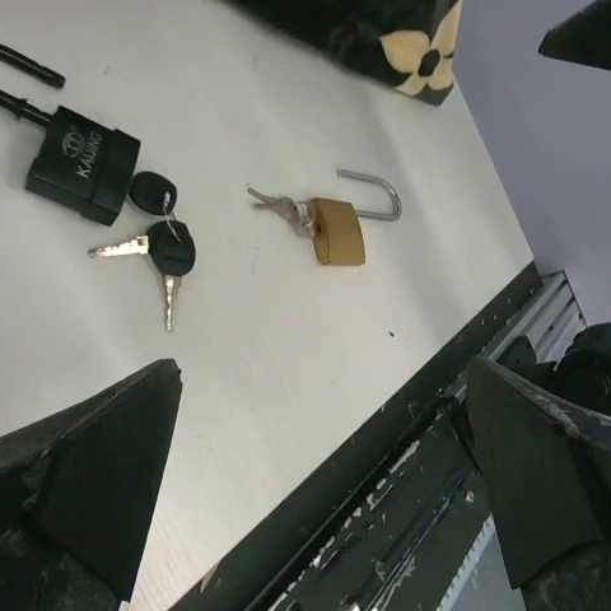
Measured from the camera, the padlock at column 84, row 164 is 27 cm away.
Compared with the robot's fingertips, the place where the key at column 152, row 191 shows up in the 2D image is higher.
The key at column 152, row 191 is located 20 cm from the end effector's fingertips.
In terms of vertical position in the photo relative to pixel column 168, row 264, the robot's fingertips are further down.
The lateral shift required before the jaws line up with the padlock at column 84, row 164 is 13 cm left.
